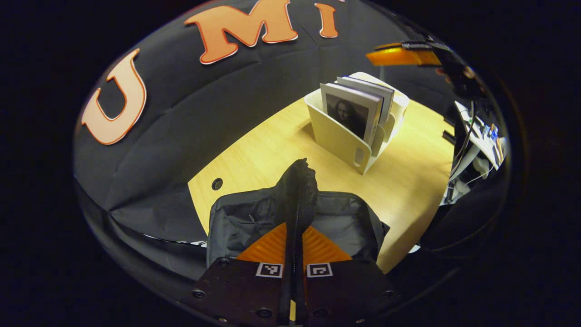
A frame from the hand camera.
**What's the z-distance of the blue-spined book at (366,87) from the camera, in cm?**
roughly 28.2 cm

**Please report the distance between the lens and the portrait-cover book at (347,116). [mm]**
roughly 319 mm

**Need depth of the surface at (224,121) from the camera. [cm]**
roughly 49.0 cm

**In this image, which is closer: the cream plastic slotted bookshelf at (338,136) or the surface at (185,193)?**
the cream plastic slotted bookshelf at (338,136)

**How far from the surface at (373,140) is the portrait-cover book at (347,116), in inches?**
roughly 4.9 in

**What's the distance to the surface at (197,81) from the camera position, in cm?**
roughly 29.3 cm

